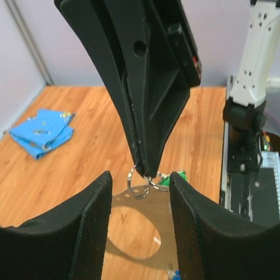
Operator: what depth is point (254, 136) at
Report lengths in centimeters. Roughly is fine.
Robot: 59 cm
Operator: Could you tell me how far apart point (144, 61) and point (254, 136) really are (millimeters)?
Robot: 517 mm
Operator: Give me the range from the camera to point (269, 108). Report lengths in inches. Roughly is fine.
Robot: 29 in
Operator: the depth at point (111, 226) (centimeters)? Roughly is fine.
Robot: 56 cm
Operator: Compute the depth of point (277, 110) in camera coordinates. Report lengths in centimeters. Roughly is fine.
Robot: 72 cm
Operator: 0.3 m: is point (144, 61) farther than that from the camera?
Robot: no
